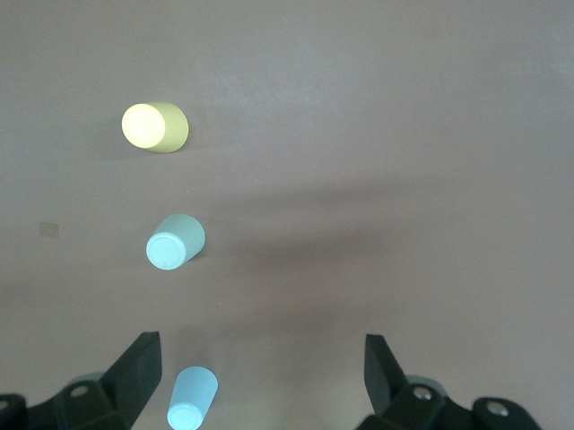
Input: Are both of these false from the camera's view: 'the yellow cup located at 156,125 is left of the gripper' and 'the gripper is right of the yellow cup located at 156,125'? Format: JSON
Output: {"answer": "no"}
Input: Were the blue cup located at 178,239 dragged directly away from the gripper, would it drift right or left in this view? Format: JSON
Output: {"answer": "left"}
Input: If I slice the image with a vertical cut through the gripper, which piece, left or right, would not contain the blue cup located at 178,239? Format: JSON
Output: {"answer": "right"}
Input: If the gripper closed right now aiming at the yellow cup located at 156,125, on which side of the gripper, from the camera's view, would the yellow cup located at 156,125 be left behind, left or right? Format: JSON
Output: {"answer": "left"}
